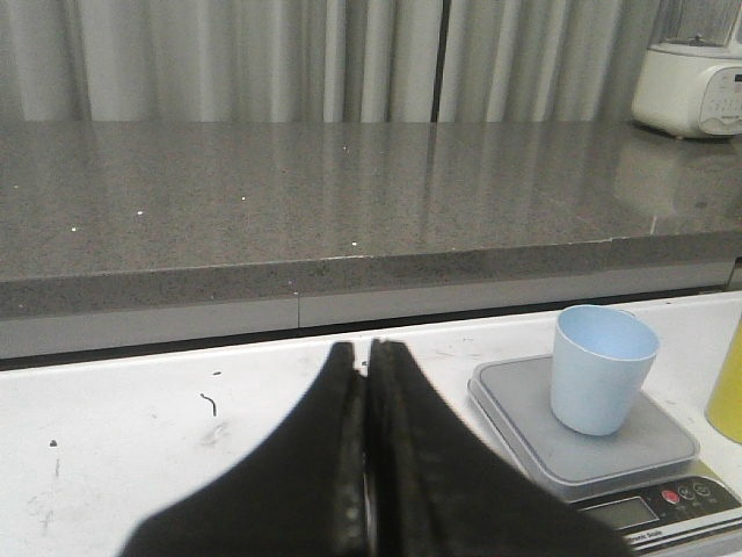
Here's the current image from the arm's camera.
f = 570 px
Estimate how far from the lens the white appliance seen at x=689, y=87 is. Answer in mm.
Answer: It's roughly 1148 mm from the lens.
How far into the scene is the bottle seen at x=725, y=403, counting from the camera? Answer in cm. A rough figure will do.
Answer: It's 51 cm away.
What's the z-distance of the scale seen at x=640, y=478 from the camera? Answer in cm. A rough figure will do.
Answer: Looks like 43 cm.
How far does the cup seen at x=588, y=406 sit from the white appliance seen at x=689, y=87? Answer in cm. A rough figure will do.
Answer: Just about 96 cm.
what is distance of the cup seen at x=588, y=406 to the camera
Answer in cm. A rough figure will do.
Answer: I'd estimate 44 cm.
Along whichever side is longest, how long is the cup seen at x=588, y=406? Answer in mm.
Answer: I make the cup seen at x=588, y=406 about 103 mm.
